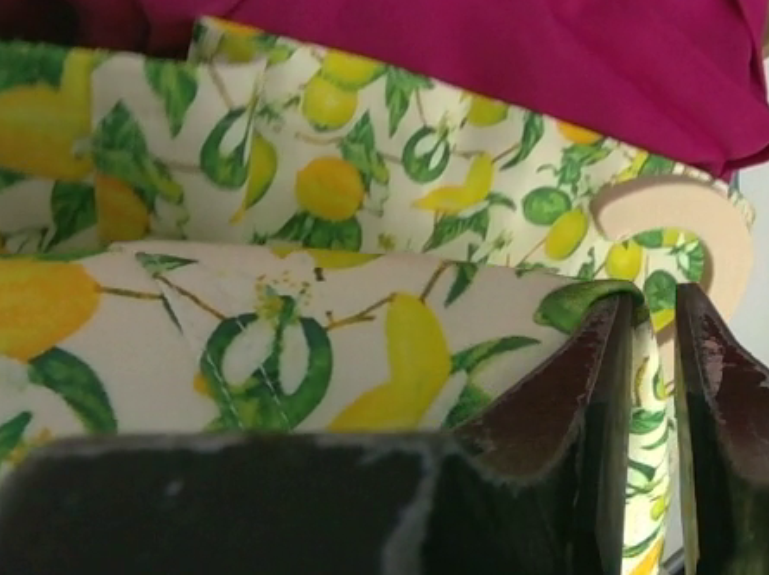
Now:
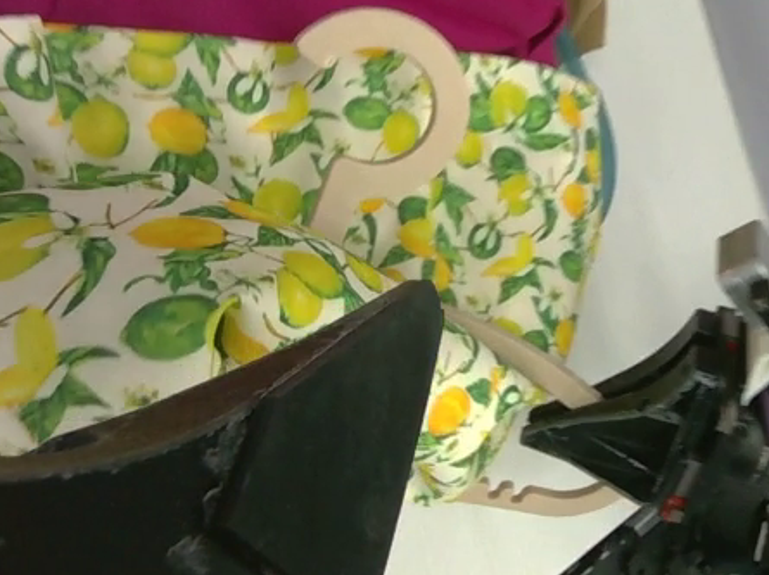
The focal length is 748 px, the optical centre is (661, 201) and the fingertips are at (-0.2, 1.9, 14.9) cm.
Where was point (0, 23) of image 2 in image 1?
[224, 73]
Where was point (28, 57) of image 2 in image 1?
[238, 125]
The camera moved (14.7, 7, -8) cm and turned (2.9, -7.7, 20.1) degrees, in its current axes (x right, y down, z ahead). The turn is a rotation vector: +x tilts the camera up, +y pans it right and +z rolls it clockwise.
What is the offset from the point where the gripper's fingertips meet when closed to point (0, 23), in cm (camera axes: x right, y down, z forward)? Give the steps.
In image 1: (224, 73)
Lens distortion: small
Without the rotation = (224, 73) rotated by (-2.9, 7.7, -20.1) degrees = (339, 248)
Parallax in x = 339 - 0 = 339 px
Pixels from centre = 339 - 661 = -322 px
Depth = (focal length * move right - pixels from centre * move ahead) / parallax = (748 * 14.7 - (-322) * (-8)) / 339 = (10995.6 - 2576) / 339 = 8419.6 / 339 = 24.8 cm
Right of the camera ≈ -22.2 cm
Down from the camera ≈ -6.0 cm
From the fingertips = (right, down, depth) - fingertips = (-22.2, -6.0, 24.8) - (-0.2, 1.9, 14.9) = (-22.0, -7.9, 9.9) cm
Would closing now pinch that exact spot? no
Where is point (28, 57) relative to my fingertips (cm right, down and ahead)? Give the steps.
In image 1: (238, 125)
Lens distortion: small
Without the rotation = (238, 125) rotated by (-2.9, 7.7, -20.1) degrees = (366, 290)
Parallax in x = 366 - 28 = 338 px
Pixels from centre = 366 - 661 = -295 px
Depth = (focal length * move right - pixels from centre * move ahead) / parallax = (748 * 14.7 - (-295) * (-8)) / 338 = (10995.6 - 2360) / 338 = 8635.6 / 338 = 25.5 cm
Right of the camera ≈ -21.9 cm
Down from the camera ≈ -5.0 cm
From the fingertips = (right, down, depth) - fingertips = (-21.9, -5.0, 25.5) - (-0.2, 1.9, 14.9) = (-21.7, -6.9, 10.6) cm
Would closing now pinch that exact spot? no
